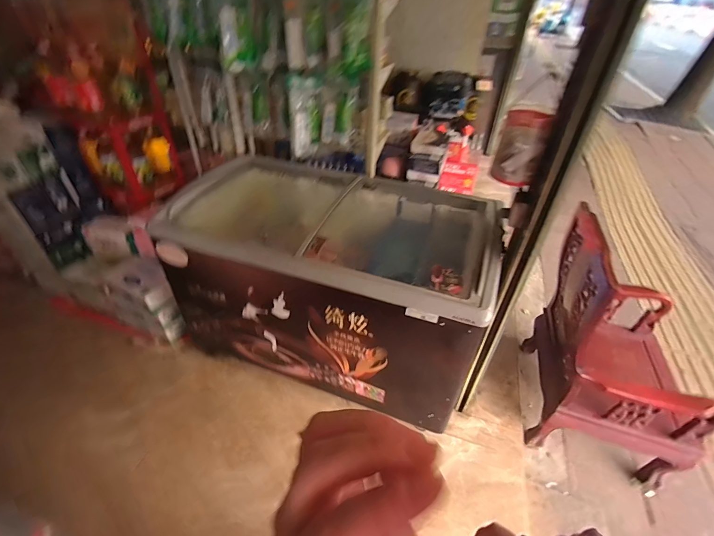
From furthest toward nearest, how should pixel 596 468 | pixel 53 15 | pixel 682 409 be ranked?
pixel 53 15, pixel 596 468, pixel 682 409

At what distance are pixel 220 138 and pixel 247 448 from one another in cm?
152.5

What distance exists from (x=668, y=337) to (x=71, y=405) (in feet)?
10.24

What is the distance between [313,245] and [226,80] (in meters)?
1.02

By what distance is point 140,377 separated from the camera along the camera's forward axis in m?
1.63

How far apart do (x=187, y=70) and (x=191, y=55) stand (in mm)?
90

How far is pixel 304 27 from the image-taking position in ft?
4.07

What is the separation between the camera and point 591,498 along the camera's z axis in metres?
1.33

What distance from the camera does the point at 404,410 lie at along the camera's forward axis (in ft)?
5.31

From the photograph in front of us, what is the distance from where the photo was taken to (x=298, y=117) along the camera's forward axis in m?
1.47

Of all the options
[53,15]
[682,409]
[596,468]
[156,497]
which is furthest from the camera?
[53,15]

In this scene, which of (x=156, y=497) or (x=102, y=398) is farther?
(x=102, y=398)

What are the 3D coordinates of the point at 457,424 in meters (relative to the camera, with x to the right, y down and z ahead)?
(0.449, 0.693, 1.474)

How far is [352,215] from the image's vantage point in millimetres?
1418

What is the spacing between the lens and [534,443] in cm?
144.5

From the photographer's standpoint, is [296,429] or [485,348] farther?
[296,429]

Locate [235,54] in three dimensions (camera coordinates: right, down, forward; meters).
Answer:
(-0.503, -0.885, 1.383)

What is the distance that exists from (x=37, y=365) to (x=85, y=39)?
5.191ft

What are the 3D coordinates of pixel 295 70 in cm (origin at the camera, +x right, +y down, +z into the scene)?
(-24.9, -80.1, 135.3)

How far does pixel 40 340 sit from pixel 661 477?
3.05 meters

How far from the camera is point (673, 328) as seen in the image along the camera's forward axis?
1.93 meters

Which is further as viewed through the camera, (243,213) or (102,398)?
(102,398)

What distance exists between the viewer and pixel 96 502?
1.22 metres
